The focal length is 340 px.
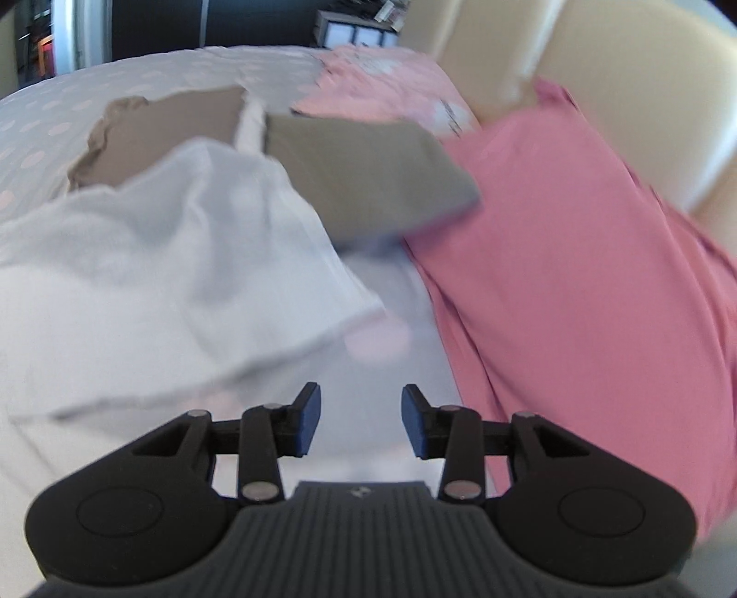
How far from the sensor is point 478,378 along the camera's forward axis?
32.8 cm

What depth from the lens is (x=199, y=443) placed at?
6.9cm

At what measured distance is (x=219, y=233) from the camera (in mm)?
328

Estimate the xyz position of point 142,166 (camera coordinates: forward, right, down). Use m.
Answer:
(0.296, -0.245, -0.152)

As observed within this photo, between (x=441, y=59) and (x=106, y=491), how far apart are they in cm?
120.6

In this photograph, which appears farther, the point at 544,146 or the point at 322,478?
the point at 544,146

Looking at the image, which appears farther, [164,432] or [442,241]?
[442,241]

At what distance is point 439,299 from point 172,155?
34.5 centimetres

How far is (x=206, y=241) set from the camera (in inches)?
12.65

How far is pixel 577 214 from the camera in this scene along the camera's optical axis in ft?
1.034

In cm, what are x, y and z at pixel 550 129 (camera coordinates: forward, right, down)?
(40.6, 27.6, -25.9)

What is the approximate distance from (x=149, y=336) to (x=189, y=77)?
34.06 inches

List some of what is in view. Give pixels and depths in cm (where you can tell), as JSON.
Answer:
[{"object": "white garment", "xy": [161, 276], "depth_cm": 33.4}, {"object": "pink garment", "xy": [589, 276], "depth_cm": 28.3}, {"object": "cream headboard", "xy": [645, 92]}]

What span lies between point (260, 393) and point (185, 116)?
0.353 metres

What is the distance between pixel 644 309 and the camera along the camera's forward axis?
0.793ft

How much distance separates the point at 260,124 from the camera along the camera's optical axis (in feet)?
1.334

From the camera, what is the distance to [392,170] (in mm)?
407

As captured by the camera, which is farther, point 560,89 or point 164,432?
point 560,89
